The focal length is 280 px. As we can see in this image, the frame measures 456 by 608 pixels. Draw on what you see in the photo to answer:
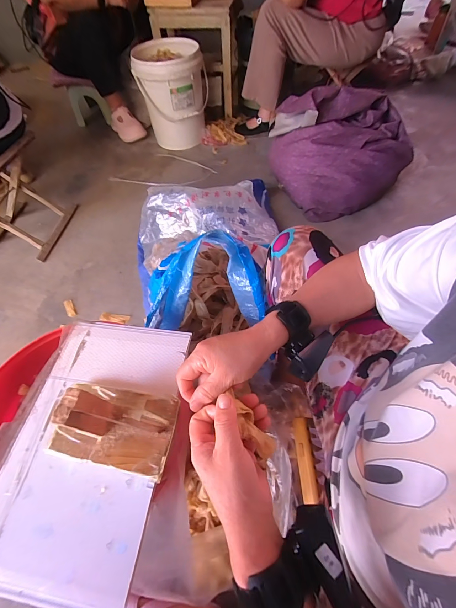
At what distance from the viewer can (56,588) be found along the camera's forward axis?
0.282 meters

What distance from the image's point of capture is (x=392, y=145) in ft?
3.319

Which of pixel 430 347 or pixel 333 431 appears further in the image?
pixel 333 431

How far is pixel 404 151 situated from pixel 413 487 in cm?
115.2

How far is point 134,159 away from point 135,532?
58.38 inches

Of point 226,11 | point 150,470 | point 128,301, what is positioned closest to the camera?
point 150,470

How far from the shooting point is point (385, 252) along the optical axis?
34.1 centimetres

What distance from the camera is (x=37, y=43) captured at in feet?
4.157

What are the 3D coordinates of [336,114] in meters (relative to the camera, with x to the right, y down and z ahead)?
(0.380, -0.663, 0.993)

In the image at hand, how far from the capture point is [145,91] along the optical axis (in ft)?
3.833

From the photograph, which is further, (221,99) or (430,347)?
(221,99)

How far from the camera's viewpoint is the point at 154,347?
1.390ft

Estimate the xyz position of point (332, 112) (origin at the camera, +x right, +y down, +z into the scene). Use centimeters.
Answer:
(36.2, -66.2, 98.1)

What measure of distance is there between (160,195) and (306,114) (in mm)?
577

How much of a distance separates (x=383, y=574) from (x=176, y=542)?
256 millimetres

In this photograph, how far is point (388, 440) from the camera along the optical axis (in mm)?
295

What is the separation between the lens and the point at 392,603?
0.275 metres

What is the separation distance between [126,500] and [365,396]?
32.8 cm

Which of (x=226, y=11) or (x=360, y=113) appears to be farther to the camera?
(x=226, y=11)

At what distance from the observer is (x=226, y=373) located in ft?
1.017

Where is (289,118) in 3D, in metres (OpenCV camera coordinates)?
(0.229, -0.696, 1.068)

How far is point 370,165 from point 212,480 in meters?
1.127

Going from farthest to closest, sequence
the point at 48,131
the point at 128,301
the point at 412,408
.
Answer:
the point at 48,131 → the point at 128,301 → the point at 412,408
